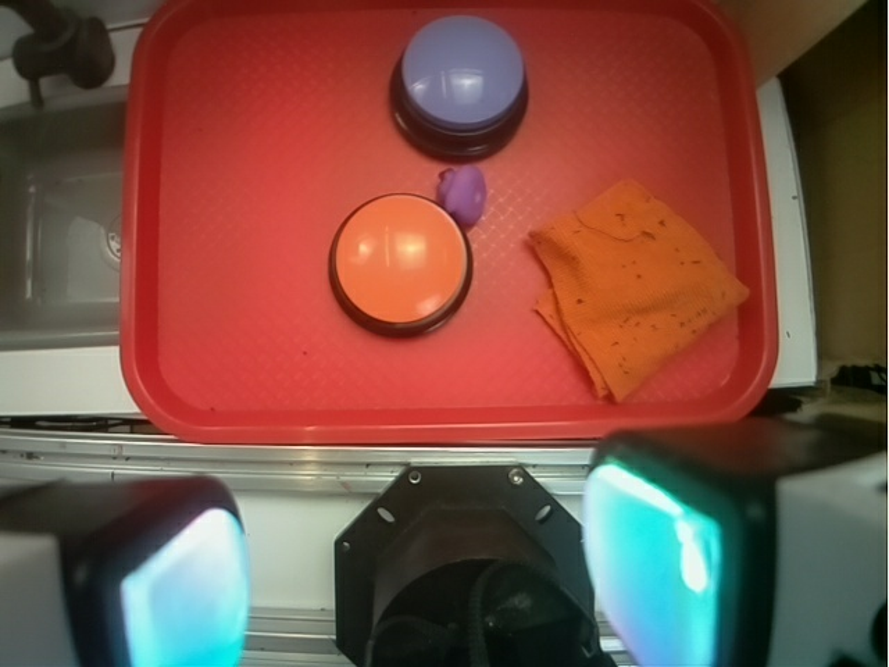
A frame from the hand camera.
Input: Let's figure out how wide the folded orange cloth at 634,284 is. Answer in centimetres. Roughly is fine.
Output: Something like 10 centimetres.
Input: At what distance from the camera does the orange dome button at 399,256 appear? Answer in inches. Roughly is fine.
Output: Looks like 10 inches.
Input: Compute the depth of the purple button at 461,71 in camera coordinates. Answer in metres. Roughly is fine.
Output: Roughly 0.26 metres from the viewpoint.
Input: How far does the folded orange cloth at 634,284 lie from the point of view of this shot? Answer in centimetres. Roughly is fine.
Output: It's 26 centimetres away.
